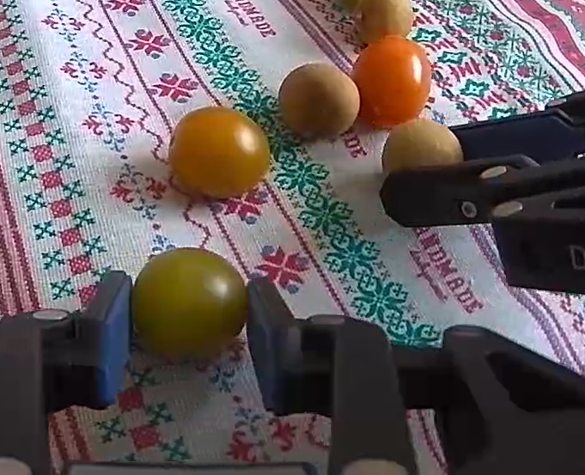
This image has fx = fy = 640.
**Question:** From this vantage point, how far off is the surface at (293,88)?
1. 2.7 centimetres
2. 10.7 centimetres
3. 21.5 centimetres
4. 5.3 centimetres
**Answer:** 3.

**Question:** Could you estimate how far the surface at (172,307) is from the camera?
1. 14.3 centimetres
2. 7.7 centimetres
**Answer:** 1.

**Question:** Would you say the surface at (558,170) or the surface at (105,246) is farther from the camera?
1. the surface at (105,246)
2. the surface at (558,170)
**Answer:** 1.

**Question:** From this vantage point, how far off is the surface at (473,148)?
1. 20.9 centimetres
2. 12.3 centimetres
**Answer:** 1.

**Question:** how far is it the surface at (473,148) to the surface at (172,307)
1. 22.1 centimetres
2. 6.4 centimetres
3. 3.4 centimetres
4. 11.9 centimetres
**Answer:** 4.

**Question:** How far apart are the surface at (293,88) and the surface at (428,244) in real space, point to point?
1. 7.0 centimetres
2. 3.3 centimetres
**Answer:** 1.

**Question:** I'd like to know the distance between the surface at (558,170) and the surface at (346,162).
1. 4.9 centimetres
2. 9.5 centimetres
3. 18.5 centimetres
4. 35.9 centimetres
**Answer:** 2.

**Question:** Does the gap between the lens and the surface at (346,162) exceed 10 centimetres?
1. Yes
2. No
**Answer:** 1.

